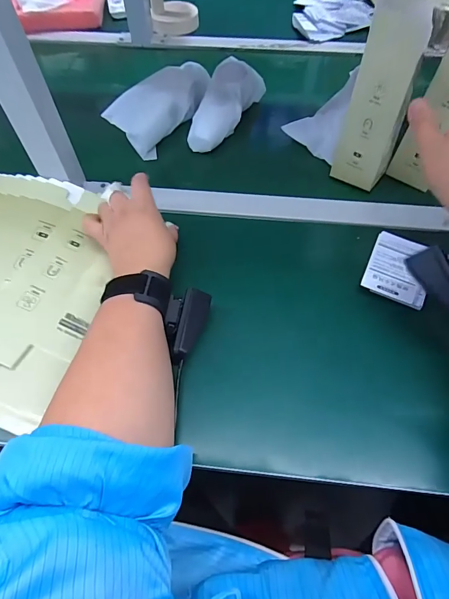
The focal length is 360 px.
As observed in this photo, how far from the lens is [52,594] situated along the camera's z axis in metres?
0.187

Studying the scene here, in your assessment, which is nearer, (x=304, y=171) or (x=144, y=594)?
(x=144, y=594)

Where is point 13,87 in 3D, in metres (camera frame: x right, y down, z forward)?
(-0.210, -0.212, 0.361)

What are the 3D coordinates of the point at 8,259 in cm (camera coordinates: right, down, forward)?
(-23.0, -4.3, 38.5)

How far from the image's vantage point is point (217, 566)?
35.6 cm

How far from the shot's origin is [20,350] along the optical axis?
346 mm

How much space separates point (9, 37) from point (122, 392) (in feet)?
1.106

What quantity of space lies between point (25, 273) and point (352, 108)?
0.418 meters

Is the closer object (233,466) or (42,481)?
(42,481)

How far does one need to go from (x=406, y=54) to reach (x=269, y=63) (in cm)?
42.1

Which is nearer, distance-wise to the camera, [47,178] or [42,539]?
[42,539]

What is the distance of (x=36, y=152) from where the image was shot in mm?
425

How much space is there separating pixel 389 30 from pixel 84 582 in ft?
1.688

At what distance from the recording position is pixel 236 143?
56.8cm

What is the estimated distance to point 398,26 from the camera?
1.170 feet

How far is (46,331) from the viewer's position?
360mm

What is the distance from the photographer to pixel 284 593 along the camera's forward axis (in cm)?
23.0

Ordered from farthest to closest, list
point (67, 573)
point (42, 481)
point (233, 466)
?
point (233, 466)
point (42, 481)
point (67, 573)

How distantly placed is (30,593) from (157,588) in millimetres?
75

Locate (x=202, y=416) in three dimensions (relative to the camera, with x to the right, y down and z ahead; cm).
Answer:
(-2.1, 11.2, 34.6)

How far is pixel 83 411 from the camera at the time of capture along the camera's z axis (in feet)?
0.862

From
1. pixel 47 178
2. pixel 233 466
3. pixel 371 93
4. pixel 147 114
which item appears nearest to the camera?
pixel 233 466

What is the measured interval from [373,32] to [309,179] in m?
0.187
